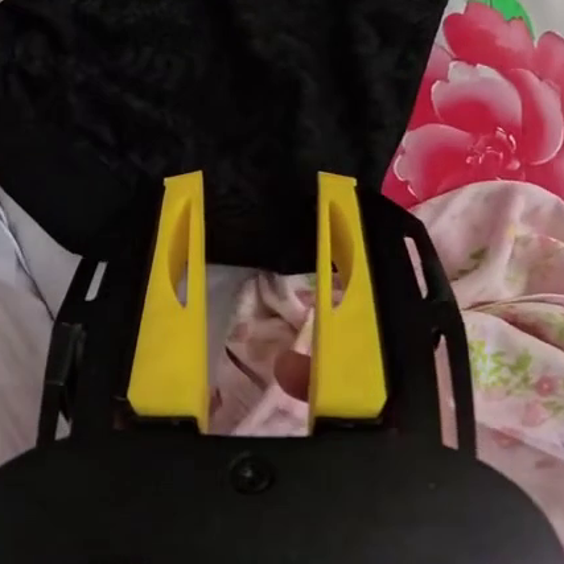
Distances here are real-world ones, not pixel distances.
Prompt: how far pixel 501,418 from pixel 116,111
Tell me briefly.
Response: Best guess: 35.5 cm.

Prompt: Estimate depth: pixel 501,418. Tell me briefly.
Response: 18.1 cm, roughly.

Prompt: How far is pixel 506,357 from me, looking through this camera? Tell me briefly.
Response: Pixel 506,357 sits about 18.7 cm away.

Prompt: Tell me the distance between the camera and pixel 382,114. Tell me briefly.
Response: About 23.5 cm.

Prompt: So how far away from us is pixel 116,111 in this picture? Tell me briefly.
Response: Pixel 116,111 sits about 27.5 cm away.

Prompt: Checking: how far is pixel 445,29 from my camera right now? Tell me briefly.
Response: Its depth is about 23.5 cm.

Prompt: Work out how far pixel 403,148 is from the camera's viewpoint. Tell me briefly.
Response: I'd estimate 25.3 cm.

